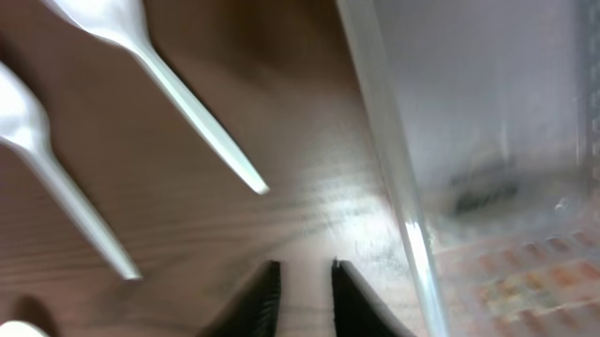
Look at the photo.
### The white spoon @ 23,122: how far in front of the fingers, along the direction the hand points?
9.3 centimetres or so.

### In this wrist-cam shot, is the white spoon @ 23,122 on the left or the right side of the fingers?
left

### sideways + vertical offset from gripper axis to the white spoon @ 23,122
Move the gripper 15.6 centimetres to the left and 2.1 centimetres up.

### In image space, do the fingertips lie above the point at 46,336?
Yes.

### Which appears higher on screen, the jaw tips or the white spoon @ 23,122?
In the frame, the white spoon @ 23,122 appears higher than the jaw tips.

